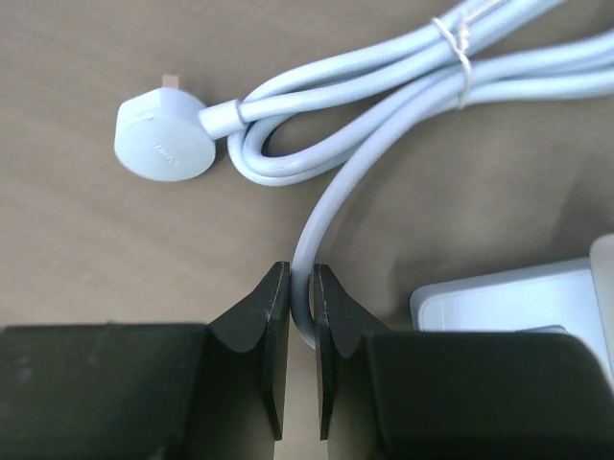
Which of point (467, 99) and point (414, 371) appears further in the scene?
point (467, 99)

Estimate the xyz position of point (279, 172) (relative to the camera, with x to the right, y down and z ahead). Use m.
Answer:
(-0.011, -0.021, 0.143)

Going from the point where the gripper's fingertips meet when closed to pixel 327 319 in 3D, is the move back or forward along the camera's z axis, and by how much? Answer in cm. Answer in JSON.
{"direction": "back", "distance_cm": 6.0}

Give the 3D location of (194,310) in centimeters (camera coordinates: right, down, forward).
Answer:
(-4.9, 3.4, 16.1)

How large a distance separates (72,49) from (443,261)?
0.608 ft

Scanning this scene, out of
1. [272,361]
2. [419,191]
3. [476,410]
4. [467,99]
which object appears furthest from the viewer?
[419,191]

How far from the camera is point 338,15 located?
0.153m

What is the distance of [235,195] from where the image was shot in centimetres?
15.8

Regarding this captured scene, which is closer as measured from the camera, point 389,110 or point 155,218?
point 389,110

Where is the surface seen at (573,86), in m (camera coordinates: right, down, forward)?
(0.093, -0.050, 0.131)

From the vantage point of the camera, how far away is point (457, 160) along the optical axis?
5.82 inches

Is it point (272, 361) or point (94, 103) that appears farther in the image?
point (94, 103)

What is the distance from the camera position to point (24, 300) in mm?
170

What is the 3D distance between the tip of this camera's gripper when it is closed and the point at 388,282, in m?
0.035

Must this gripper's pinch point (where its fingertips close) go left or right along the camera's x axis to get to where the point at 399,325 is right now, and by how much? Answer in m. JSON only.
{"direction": "right", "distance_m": 0.040}

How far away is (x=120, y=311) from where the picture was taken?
16.5 centimetres

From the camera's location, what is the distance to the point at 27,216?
169 millimetres

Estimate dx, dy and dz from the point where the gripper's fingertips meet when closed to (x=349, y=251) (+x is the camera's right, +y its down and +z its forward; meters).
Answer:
(0.020, -0.009, 0.004)

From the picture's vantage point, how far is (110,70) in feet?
0.538

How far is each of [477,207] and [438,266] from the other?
28mm

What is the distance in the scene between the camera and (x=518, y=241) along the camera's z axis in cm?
14.5

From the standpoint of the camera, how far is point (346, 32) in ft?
0.500

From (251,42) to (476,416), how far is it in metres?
0.162

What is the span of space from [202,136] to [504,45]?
12.4 cm

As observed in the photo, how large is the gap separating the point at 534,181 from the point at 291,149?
0.318 feet

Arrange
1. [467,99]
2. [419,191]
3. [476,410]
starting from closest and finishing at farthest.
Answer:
1. [476,410]
2. [467,99]
3. [419,191]

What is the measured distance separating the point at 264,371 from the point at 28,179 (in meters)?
0.160
